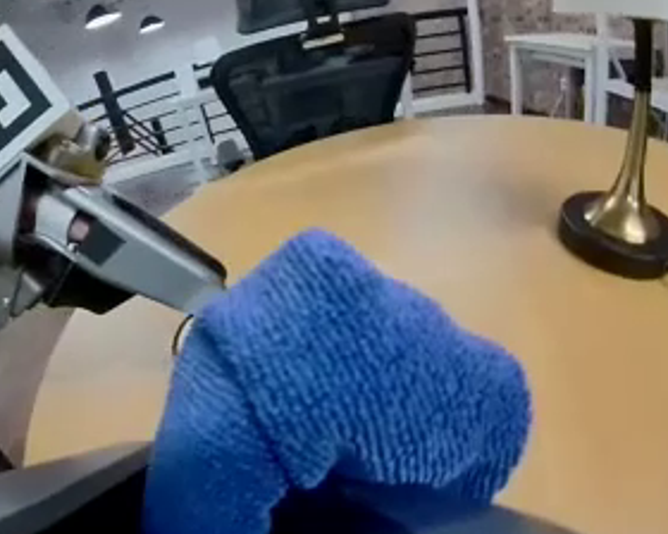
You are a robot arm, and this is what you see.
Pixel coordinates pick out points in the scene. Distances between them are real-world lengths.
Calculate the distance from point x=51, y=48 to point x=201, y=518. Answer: 574.7 centimetres
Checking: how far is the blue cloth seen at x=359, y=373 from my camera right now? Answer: 7.6 centimetres
